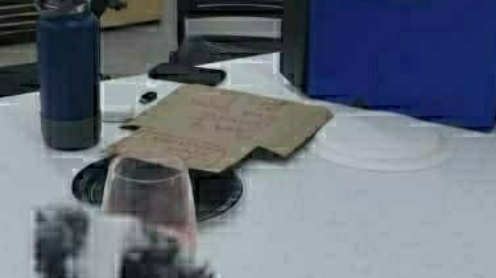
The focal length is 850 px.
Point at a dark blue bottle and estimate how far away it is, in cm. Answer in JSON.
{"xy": [67, 28], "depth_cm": 114.3}
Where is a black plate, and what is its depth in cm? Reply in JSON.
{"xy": [217, 193], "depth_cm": 108.2}
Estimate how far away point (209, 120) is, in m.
1.261
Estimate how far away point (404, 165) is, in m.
1.155
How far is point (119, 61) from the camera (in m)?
4.188
